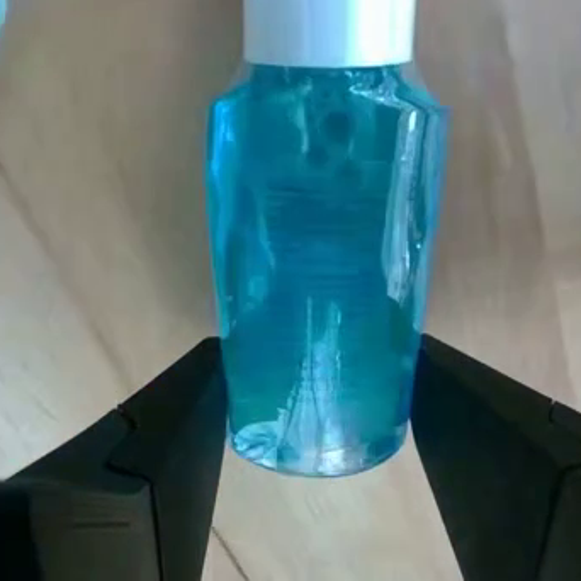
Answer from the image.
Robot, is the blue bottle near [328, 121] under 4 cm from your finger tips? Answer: No
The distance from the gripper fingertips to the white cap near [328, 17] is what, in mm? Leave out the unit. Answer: 63
